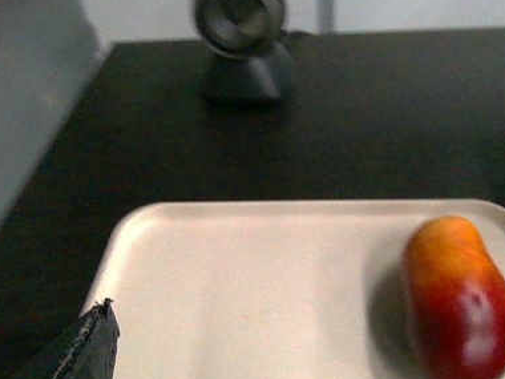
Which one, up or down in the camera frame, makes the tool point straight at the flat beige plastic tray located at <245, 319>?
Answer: down
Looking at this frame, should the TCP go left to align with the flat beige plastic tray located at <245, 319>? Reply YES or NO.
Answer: YES
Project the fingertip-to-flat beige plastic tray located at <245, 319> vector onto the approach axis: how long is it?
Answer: 18.9 centimetres
